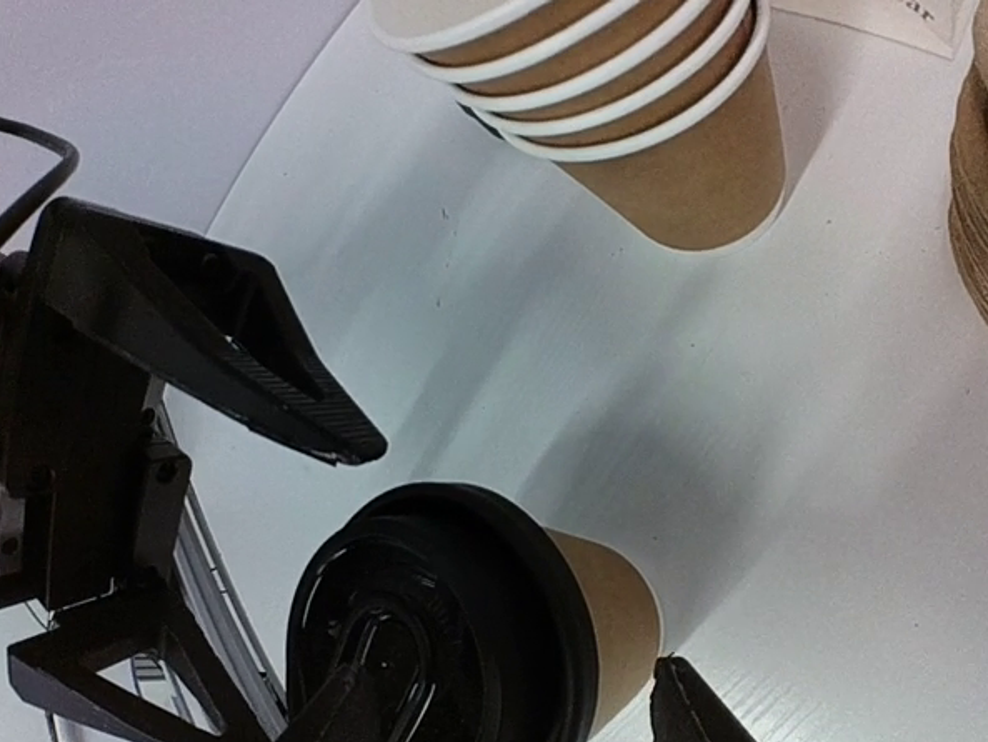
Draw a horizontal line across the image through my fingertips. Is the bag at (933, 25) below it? No.
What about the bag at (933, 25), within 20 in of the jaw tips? Yes.
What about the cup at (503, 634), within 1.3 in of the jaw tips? Yes.
